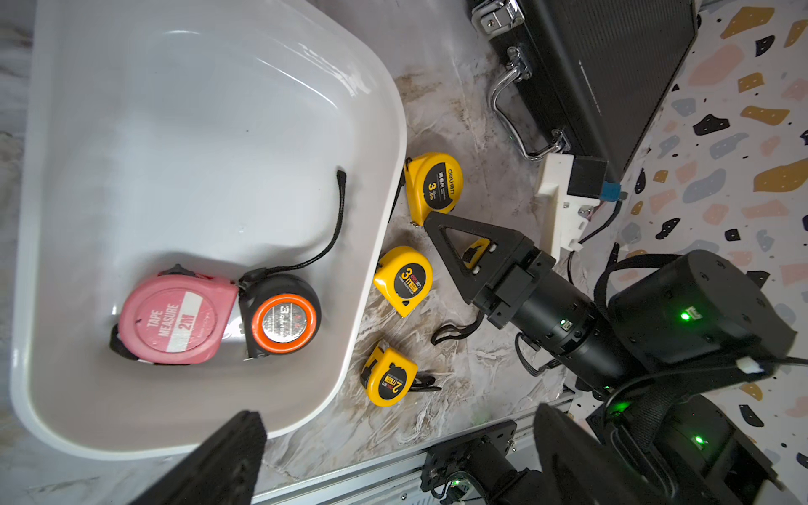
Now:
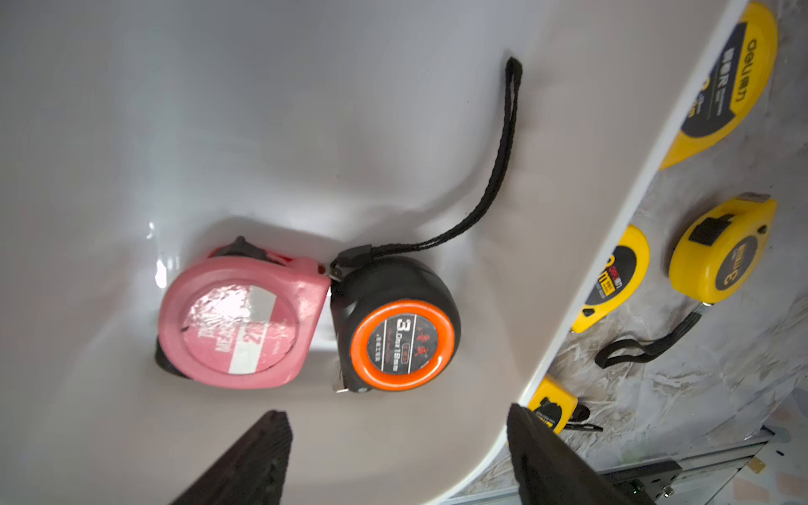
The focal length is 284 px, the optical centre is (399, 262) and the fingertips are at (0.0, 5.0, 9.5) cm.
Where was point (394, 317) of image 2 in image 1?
[278, 305]
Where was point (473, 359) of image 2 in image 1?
[333, 332]
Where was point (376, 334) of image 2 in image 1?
[268, 316]
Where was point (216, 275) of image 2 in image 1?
[161, 286]
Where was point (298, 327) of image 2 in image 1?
[216, 318]
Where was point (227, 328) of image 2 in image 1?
[167, 320]
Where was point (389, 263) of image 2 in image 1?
[277, 277]
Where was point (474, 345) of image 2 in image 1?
[333, 324]
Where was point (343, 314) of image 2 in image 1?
[246, 305]
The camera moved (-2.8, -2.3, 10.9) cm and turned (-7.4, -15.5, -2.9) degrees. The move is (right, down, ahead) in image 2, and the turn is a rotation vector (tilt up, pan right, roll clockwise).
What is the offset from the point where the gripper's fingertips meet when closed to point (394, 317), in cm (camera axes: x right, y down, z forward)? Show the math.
Match in image 1: (278, 305)
Lens distortion: small
With the camera's turn undone = (278, 305) rotated by (7.4, 15.5, 2.9) degrees = (361, 262)
Shift in y = 262 - 317 = -55 px
Pixels from centre = 262 - 262 = 0 px
Depth = (focal length · move down - pixels from centre · move ahead) / shift = (284 · (-2.3) - 0 · 10.9) / (-55) = (-653.2 - 0) / (-55) = -653.2 / (-55) = 11.9 cm
Right of the camera ≈ -0.2 cm
Down from the camera ≈ 2.1 cm
Offset = (right, down, depth) - fingertips = (-0.2, 2.1, 11.9) - (0.0, 5.0, 9.5) = (-0.2, -2.9, 2.4) cm
Between the fingers? no
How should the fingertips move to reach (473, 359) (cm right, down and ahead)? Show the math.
Match in image 1: (333, 332)
Lens distortion: small
With the camera's turn undone = (333, 332) rotated by (7.4, 15.5, 2.9) degrees = (409, 291)
Shift in y = 291 - 359 = -68 px
Pixels from centre = 291 - 262 = 29 px
Depth = (focal length · move down - pixels from centre · move ahead) / shift = (284 · (-2.3) - 29 · 10.9) / (-68) = (-653.2 - 316.1) / (-68) = -969.3 / (-68) = 14.3 cm
Right of the camera ≈ 3.7 cm
Down from the camera ≈ 4.5 cm
Offset = (right, down, depth) - fingertips = (3.7, 4.5, 14.3) - (0.0, 5.0, 9.5) = (3.7, -0.5, 4.8) cm
Between the fingers? no
